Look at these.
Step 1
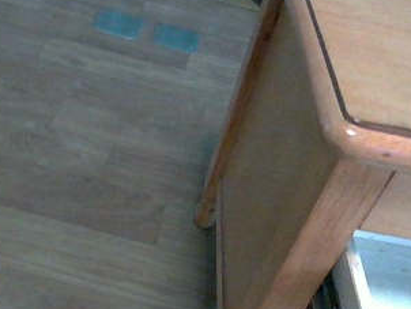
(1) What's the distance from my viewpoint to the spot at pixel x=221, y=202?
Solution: The range from the camera to the spot at pixel x=221, y=202 is 0.85 m.
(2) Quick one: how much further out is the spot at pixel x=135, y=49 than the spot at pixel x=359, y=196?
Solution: In this image, the spot at pixel x=135, y=49 is behind the spot at pixel x=359, y=196 by roughly 1.06 m.
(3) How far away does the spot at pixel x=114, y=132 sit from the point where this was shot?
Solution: In camera coordinates, the spot at pixel x=114, y=132 has a depth of 1.14 m.
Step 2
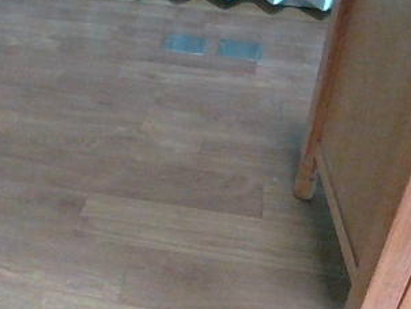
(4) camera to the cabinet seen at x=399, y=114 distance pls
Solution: The distance from the camera to the cabinet seen at x=399, y=114 is 0.56 m.
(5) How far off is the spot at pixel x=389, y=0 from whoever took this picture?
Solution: The picture puts the spot at pixel x=389, y=0 at a depth of 0.61 m.
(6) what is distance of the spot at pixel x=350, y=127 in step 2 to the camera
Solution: The spot at pixel x=350, y=127 in step 2 lies at roughly 0.75 m from the camera.
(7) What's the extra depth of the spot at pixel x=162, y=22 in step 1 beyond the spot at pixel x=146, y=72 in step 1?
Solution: With the spot at pixel x=146, y=72 in step 1 set to zero depth, the spot at pixel x=162, y=22 in step 1 sits at 0.25 m.
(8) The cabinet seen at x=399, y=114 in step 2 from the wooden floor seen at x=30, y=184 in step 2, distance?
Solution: Straight-line distance, the cabinet seen at x=399, y=114 in step 2 to the wooden floor seen at x=30, y=184 in step 2: 0.68 m.
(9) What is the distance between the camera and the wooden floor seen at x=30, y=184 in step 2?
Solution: The distance between the camera and the wooden floor seen at x=30, y=184 in step 2 comes out to 0.99 m.
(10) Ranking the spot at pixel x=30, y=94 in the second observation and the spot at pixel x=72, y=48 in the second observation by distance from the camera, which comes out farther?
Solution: Between the spot at pixel x=30, y=94 in the second observation and the spot at pixel x=72, y=48 in the second observation, the object deeper in the scene is the spot at pixel x=72, y=48 in the second observation.
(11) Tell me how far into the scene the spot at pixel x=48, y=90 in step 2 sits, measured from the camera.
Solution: As far as I can tell, the spot at pixel x=48, y=90 in step 2 is 1.31 m from the camera.
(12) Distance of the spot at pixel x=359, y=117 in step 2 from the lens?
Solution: The range from the camera to the spot at pixel x=359, y=117 in step 2 is 0.71 m.
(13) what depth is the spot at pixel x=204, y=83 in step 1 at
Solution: The spot at pixel x=204, y=83 in step 1 lies at roughly 1.39 m from the camera.
